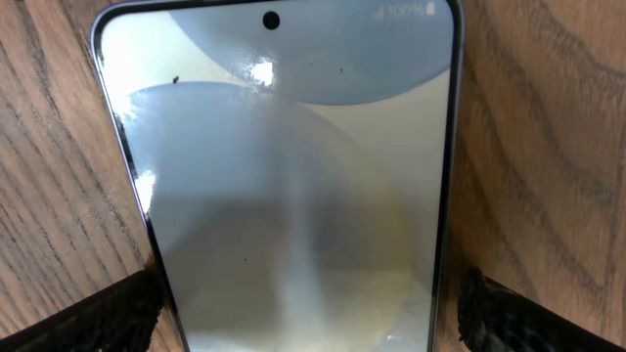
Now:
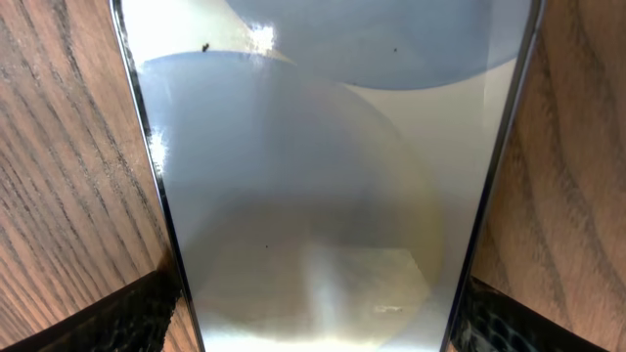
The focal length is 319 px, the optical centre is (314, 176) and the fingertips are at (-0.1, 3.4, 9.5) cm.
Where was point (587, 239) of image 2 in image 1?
[545, 233]
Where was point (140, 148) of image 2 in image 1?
[114, 174]
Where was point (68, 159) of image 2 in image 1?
[50, 190]
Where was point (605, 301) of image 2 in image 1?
[578, 296]
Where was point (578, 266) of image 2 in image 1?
[543, 261]
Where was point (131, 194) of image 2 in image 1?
[109, 219]
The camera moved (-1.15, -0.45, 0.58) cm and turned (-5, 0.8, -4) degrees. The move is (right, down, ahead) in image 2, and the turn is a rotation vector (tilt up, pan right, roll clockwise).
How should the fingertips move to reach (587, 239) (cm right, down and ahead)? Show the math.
Same point in image 1: (545, 233)
Lens distortion: small
Corrected for the turn = (545, 233) rotated by (5, -0.8, 4) degrees = (532, 220)
Shift in x = 532 − 587 = -55 px
Pixels from centre = 532 − 314 = 218 px
Depth = (focal length × move right − pixels from centre × move ahead) / shift = (319 × (-1.15) − 218 × 0.58) / (-55) = (-366.85 − 126.44) / (-55) = -493.29 / (-55) = 9.0 cm
Right of the camera = (x − centre x) × depth / focal length = (587 − 314) × 9.0 / 319 = 7.7 cm
Down from the camera = (y − centre y) × depth / focal length = (239 − 176) × 9.0 / 319 = 1.8 cm
From the fingertips = (right, down, depth) − fingertips = (7.7, 1.8, 9.0) − (-0.1, 3.4, 9.5) = (7.8, -1.6, -0.5) cm
Between the fingers? no
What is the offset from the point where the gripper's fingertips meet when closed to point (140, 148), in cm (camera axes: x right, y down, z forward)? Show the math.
Same point in image 1: (114, 174)
Lens distortion: small
Corrected for the turn = (114, 174) rotated by (5, -0.8, 4) degrees = (108, 132)
Shift in x = 108 − 140 = -32 px
Pixels from centre = 108 − 314 = -206 px
Depth = (focal length × move right − pixels from centre × move ahead) / shift = (319 × (-1.15) − (-206) × 0.58) / (-32) = (-366.85 − (-119.48)) / (-32) = -247.37 / (-32) = 7.7 cm
Right of the camera = (x − centre x) × depth / focal length = (140 − 314) × 7.7 / 319 = -4.2 cm
Down from the camera = (y − centre y) × depth / focal length = (148 − 176) × 7.7 / 319 = -0.7 cm
From the fingertips = (right, down, depth) − fingertips = (-4.2, -0.7, 7.7) − (-0.1, 3.4, 9.5) = (-4.1, -4.1, -1.8) cm
Between the fingers? no
